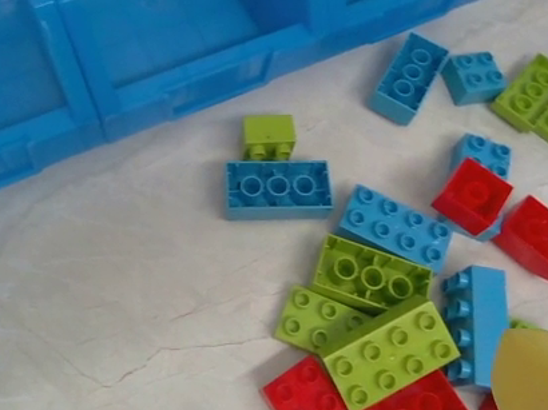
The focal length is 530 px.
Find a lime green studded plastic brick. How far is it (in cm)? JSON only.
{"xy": [404, 343], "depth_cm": 26.2}
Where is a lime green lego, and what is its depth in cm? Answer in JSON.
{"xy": [312, 321], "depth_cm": 29.3}
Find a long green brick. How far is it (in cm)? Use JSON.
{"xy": [537, 84], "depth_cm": 37.9}
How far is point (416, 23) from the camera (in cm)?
38.0
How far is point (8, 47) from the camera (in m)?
0.370
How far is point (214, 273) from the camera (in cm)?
31.2
